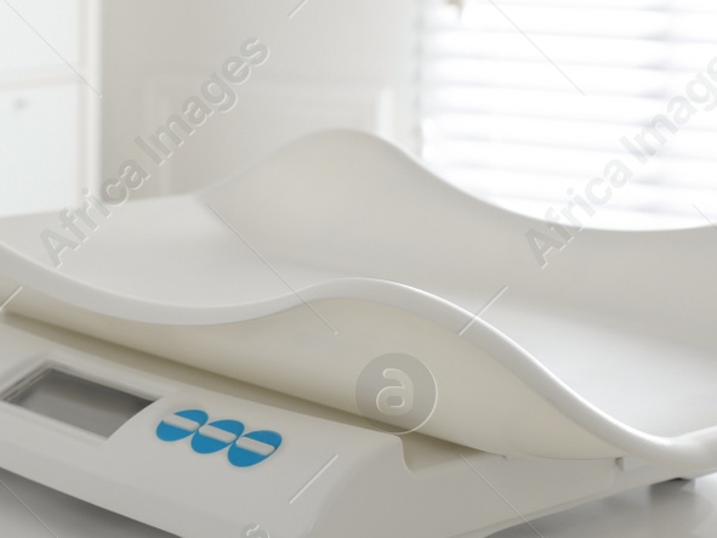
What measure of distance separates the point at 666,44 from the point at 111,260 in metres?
1.87

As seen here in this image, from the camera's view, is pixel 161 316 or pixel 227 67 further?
pixel 227 67

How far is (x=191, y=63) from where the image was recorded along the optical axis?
11.1ft

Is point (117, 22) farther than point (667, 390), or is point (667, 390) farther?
point (117, 22)

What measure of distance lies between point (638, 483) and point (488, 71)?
2.17m

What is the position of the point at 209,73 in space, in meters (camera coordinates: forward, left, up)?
(3.36, 0.31, 0.41)

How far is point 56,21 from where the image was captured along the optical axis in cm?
294

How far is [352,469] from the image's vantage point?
811 mm

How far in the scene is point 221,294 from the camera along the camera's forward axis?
111cm

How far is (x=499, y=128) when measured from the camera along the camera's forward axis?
306 cm

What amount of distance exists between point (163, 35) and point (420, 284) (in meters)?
2.31

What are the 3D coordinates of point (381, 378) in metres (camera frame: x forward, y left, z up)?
(0.85, -0.01, -0.06)

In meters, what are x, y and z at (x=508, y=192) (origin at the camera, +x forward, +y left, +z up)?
(3.06, -0.28, 0.14)

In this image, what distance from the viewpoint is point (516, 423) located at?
822mm

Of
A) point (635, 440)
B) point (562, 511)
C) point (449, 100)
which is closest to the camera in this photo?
point (635, 440)

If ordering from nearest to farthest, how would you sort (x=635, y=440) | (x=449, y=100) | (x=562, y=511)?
(x=635, y=440) → (x=562, y=511) → (x=449, y=100)

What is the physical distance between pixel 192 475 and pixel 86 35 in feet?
7.46

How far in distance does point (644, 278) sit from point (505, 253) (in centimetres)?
11

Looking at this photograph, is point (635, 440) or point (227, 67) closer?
point (635, 440)

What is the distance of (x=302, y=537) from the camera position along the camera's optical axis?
792mm

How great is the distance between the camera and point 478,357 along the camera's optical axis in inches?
30.8

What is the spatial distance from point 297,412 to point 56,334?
0.22m

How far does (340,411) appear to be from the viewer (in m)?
0.91
